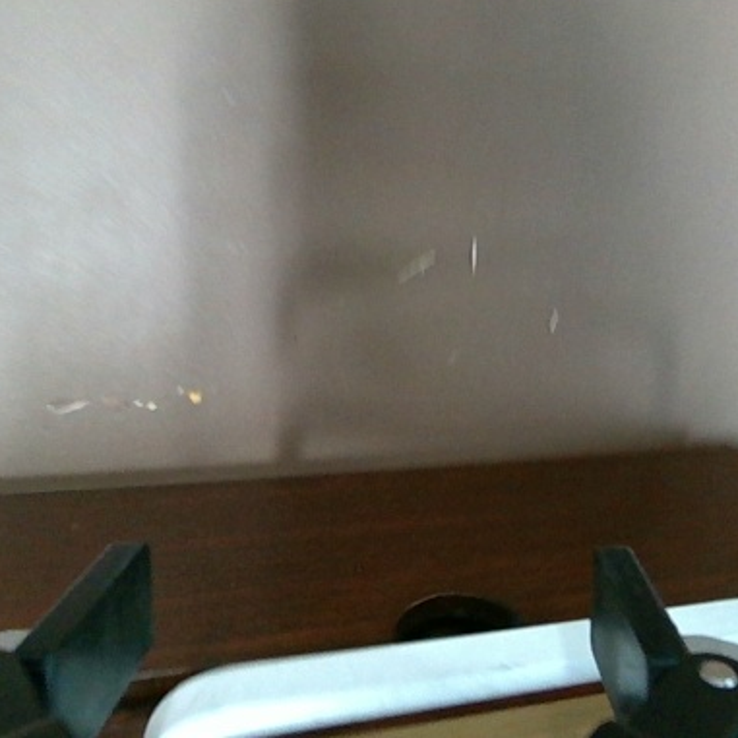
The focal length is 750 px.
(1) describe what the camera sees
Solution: Two dark gripper fingers are over a dark brown wood surface with a round hole and a white rounded edge in front, against a scuffed, chipped grey wall.
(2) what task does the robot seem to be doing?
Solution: Unclear; nothing is visibly being held.
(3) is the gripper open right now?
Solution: Yes, the jaws are apart.
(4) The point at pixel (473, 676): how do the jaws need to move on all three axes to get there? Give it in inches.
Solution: 0.9 inches to the right, 1.2 inches down, 0.3 inches forward
